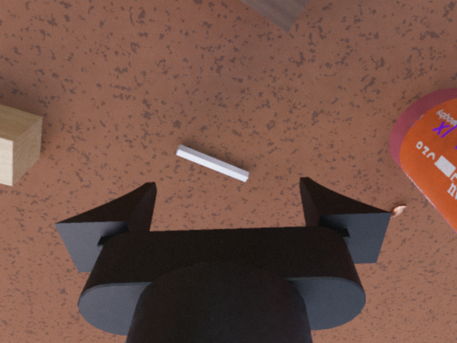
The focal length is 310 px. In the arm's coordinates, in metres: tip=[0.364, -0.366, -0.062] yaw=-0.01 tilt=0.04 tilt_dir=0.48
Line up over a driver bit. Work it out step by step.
Driver bit: pixel (212, 163)
Going straight down, the gripper lands at: (227, 153)
Error right in the image ≈ -0.010 m
Error up in the image ≈ -0.002 m
Image right, in the arm's axes = (cos(yaw), sin(yaw)) = (cos(-0.01), sin(-0.01)) = (1.000, -0.010)
Image up, in the arm's axes = (-sin(yaw), cos(yaw)) = (0.010, 1.000)
Move = error right × image right + error up × image up = -0.010 × (1.000, -0.010) + (-0.002) × (0.010, 1.000) = (-0.010, -0.002) m
New position = tip + move = (0.364, -0.366) + (-0.010, -0.002) = (0.354, -0.368) m
Length of the move = √((-0.010)² + (-0.002)²) = 0.010 m
Lined up before the move (within 0.02 m)? 0.010 < 0.02, so yes
